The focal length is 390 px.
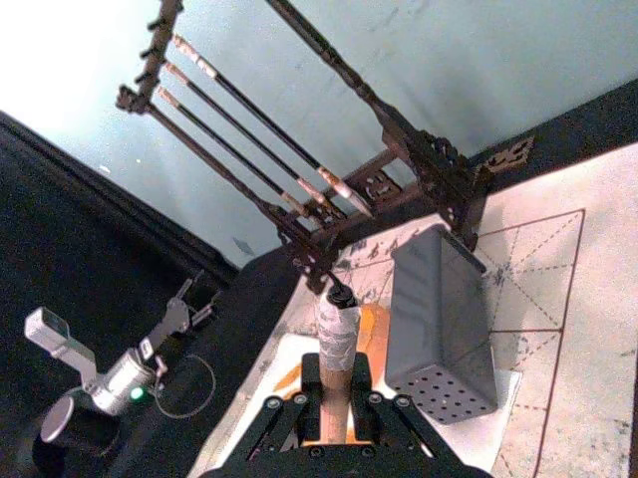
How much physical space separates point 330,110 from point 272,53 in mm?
100

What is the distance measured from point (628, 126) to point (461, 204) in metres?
0.135

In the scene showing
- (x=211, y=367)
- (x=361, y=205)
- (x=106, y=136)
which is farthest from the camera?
(x=106, y=136)

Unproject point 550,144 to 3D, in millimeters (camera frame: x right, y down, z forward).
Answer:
(216, -87, 358)

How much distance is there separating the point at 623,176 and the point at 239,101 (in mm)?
325

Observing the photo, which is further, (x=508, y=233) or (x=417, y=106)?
(x=417, y=106)

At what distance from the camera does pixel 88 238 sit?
3.349 feet

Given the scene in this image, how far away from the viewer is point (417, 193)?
390 mm

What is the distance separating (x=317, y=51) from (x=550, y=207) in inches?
8.82

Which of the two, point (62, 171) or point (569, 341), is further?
point (62, 171)

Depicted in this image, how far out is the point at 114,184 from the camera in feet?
3.524

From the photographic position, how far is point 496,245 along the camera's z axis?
32.9cm

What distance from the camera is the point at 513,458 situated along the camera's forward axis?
0.209 meters

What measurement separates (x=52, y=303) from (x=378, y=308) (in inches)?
35.84

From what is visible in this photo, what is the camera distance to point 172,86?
61.0cm

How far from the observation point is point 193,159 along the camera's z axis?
79.0 cm

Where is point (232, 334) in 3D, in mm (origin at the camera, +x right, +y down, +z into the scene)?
(-163, 184, 762)

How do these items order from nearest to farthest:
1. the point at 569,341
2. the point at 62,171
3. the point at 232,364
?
the point at 569,341, the point at 232,364, the point at 62,171

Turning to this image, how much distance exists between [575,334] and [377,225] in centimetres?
33.4

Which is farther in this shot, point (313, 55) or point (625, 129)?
point (313, 55)

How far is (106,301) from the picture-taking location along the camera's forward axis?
1004 millimetres

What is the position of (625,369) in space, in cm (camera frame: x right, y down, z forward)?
(15.5, 6.6, 19.5)

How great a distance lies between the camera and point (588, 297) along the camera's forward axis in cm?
23.4
